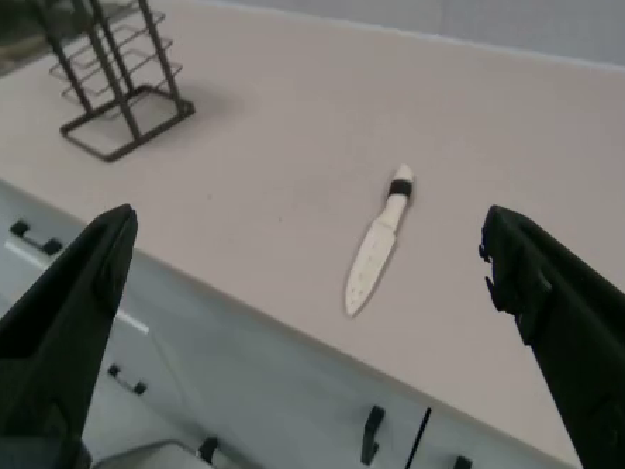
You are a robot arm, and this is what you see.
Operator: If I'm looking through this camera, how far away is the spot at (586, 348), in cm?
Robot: 8.4 cm.
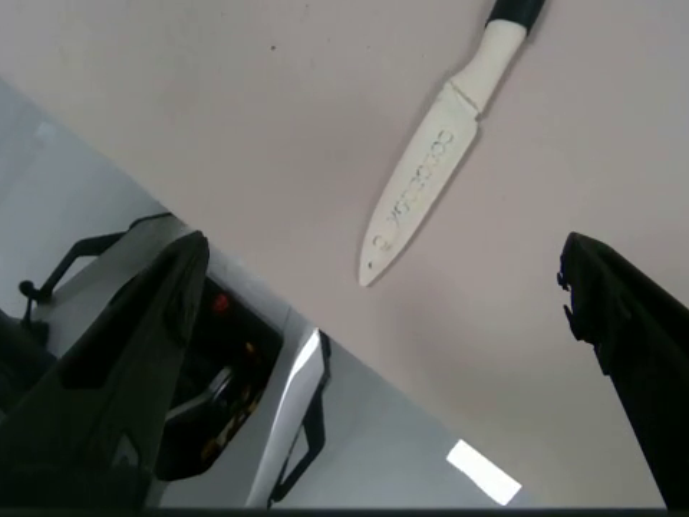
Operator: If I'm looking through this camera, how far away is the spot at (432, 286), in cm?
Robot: 23.4 cm.
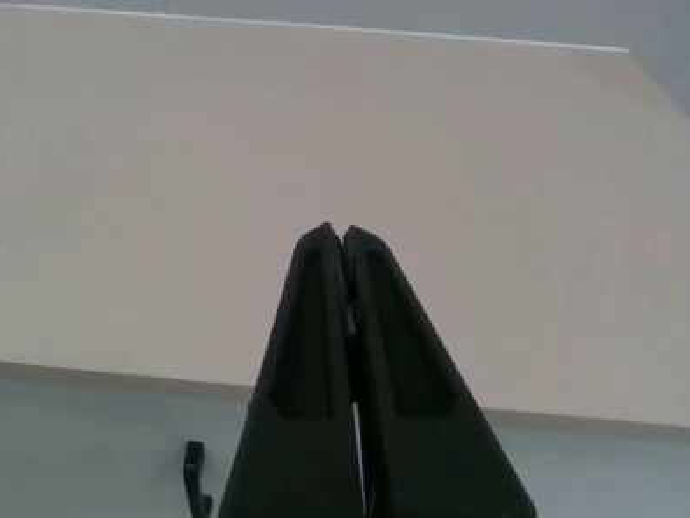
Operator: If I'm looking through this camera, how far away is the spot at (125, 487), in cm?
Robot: 42.3 cm.
